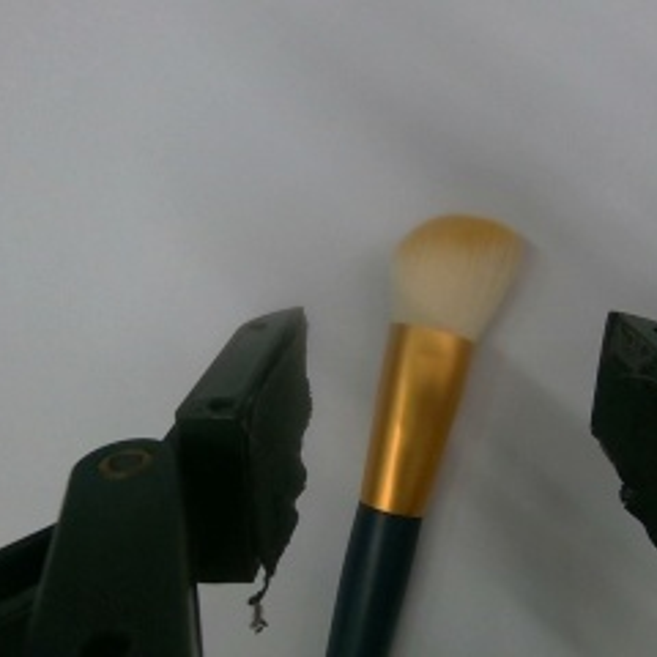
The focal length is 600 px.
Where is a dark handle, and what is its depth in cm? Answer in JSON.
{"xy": [384, 537], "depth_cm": 14.1}
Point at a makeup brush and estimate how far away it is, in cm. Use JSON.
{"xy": [455, 258], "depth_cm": 14.5}
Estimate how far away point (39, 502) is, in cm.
16.0
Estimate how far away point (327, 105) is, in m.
0.172
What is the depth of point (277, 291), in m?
0.166
